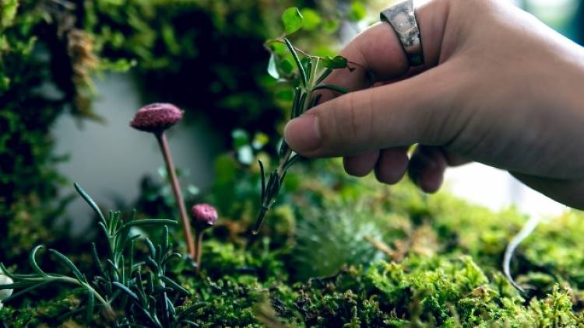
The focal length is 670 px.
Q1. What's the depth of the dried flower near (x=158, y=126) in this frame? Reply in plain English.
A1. 25.2 centimetres, roughly.

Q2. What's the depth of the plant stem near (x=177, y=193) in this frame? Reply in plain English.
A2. 27.6 centimetres, roughly.

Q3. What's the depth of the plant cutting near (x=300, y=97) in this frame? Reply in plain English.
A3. 24.8 centimetres, roughly.

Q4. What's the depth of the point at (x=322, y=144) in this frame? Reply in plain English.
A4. 23.6 centimetres, roughly.

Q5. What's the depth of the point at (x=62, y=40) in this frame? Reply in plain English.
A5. 31.0 centimetres, roughly.

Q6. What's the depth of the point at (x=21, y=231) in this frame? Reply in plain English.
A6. 29.8 centimetres, roughly.

